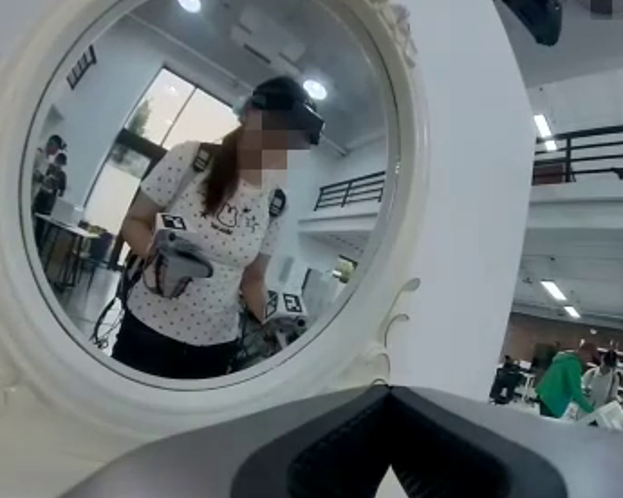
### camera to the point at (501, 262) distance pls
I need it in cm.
64.1 centimetres

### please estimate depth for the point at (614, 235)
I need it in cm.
161.3 centimetres

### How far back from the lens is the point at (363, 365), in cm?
36.8 centimetres

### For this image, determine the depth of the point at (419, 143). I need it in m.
0.394 metres

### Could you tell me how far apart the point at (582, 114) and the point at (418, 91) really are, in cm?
511.8 centimetres

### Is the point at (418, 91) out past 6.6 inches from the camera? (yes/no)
yes

